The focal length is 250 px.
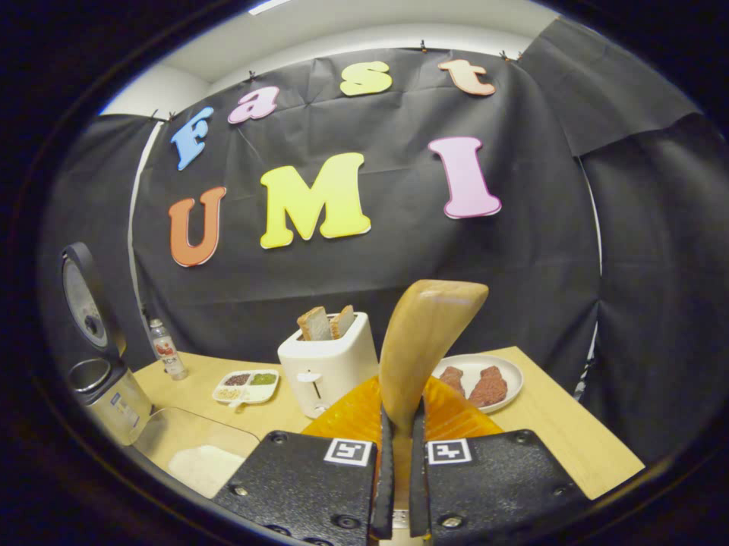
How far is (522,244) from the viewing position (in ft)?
1.979

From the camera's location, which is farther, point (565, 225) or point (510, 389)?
point (565, 225)

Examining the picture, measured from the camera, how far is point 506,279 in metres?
0.620

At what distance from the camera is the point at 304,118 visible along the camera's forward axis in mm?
714

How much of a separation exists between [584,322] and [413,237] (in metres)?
0.680

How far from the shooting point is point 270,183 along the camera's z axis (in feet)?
2.396

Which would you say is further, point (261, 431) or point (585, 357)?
point (585, 357)

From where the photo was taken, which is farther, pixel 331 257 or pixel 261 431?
pixel 331 257

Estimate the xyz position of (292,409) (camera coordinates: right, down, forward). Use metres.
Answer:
(-0.150, 0.297, 0.391)

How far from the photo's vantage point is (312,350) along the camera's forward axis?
0.341 m

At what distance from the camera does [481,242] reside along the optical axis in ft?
2.065

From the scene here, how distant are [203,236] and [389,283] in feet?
2.279

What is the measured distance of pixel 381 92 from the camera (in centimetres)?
68.0

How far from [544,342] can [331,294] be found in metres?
0.709

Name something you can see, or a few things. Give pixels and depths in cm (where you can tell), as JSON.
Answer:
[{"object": "small bottle", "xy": [168, 353]}, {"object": "divided dish", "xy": [245, 385], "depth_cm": 47.0}, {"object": "smooth wooden spoon", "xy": [420, 341], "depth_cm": 8.3}, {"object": "plate", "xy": [509, 375], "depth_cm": 36.8}, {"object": "wooden table", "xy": [563, 432], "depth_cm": 18.4}, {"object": "white toaster", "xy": [326, 370], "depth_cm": 32.9}]

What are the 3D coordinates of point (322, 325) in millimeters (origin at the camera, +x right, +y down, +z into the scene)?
(-80, 110, 440)

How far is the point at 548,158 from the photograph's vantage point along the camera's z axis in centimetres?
55.7

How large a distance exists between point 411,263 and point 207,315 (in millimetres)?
741
